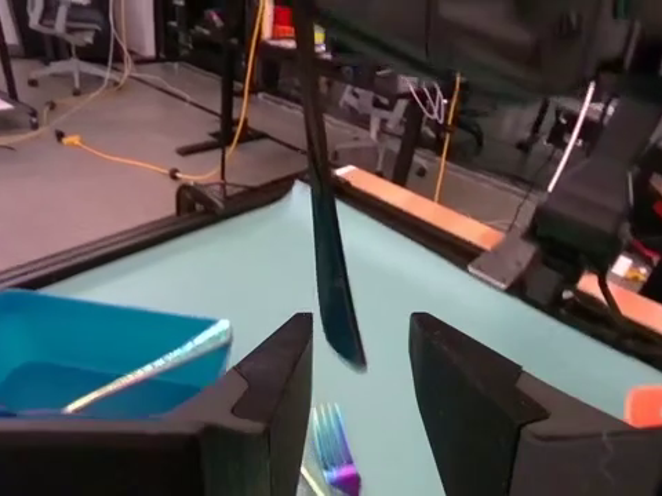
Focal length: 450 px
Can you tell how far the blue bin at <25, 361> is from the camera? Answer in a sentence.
Along the camera's viewing axis, the blue bin at <25, 361> is 351 millimetres out.
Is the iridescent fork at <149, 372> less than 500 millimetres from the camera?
Yep.
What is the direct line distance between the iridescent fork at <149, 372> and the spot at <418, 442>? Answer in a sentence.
The straight-line distance between the iridescent fork at <149, 372> and the spot at <418, 442> is 211 millimetres.
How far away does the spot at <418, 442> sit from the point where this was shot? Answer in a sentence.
The z-distance from the camera to the spot at <418, 442> is 350 millimetres.
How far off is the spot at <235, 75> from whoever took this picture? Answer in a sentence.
Seen from the camera, the spot at <235, 75> lies at a depth of 2980 millimetres.
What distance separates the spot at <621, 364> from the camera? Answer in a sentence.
The image puts the spot at <621, 364> at a depth of 456 millimetres.
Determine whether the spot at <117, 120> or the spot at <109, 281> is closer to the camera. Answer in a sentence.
In the comparison between the spot at <117, 120> and the spot at <109, 281>, the closer to the camera is the spot at <109, 281>.
